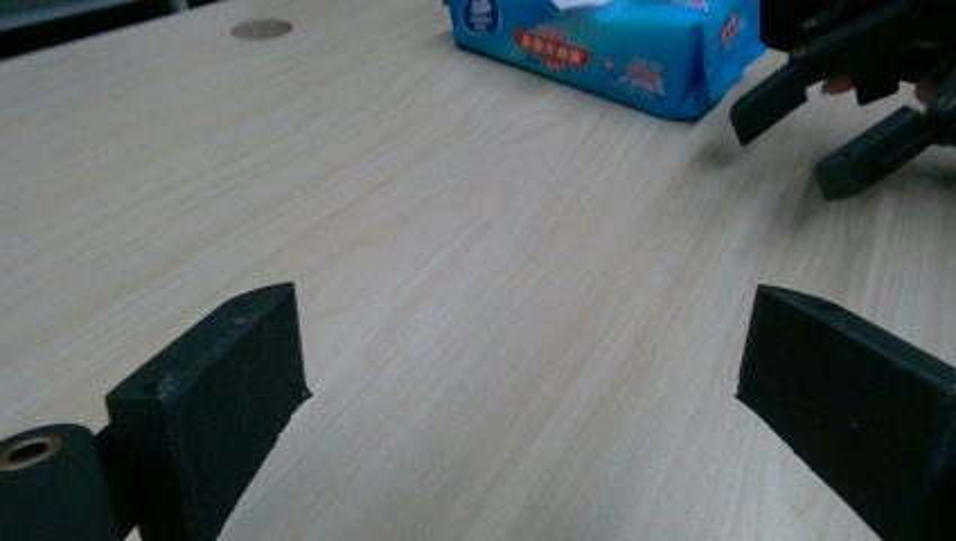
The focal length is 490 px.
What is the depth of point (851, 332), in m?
0.073
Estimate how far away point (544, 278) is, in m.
0.218
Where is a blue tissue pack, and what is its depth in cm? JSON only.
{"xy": [659, 55], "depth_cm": 30.0}
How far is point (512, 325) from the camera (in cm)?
19.9
